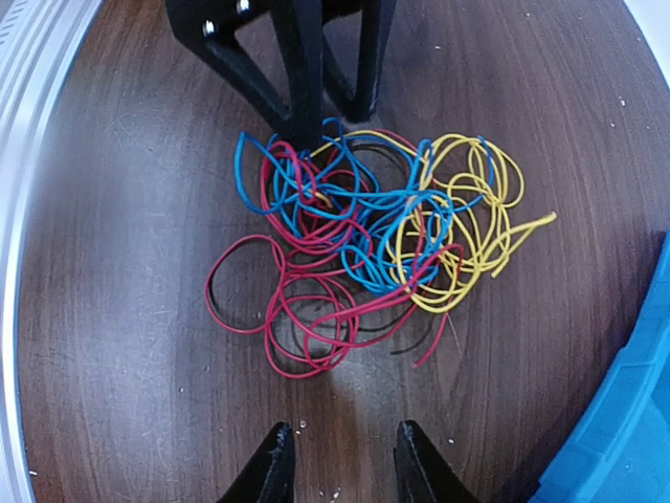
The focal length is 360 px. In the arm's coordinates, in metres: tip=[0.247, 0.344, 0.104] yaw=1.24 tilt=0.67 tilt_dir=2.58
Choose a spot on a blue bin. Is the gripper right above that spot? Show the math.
Blue bin: at (612, 460)
Going straight down, the gripper lands at: (314, 391)
Offset right in the picture ≈ 0.170 m
Offset up in the picture ≈ -0.060 m
Picture right, in the arm's axes = (cos(yaw), sin(yaw)) = (cos(1.24), sin(1.24)) = (0.325, 0.946)
Picture up, in the arm's axes = (-sin(yaw), cos(yaw)) = (-0.946, 0.325)
Move = offset right * picture right + offset up * picture up = 0.170 * (0.325, 0.946) + (-0.060) * (-0.946, 0.325) = (0.112, 0.141) m
Target = tip + move = (0.247, 0.344) + (0.112, 0.141) = (0.359, 0.485) m
Length of the move = sqrt(0.112^2 + 0.141^2) = 0.180 m
Lined up (within 0.02 m)? 0.180 >= 0.02, so no
